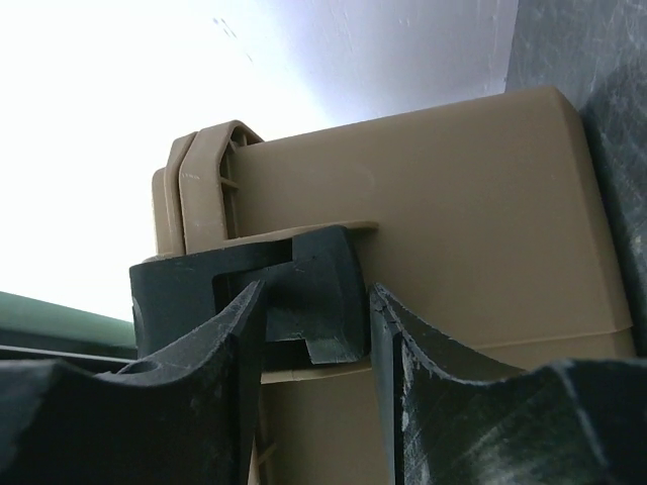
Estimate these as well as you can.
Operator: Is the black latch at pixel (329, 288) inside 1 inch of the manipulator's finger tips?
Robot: yes
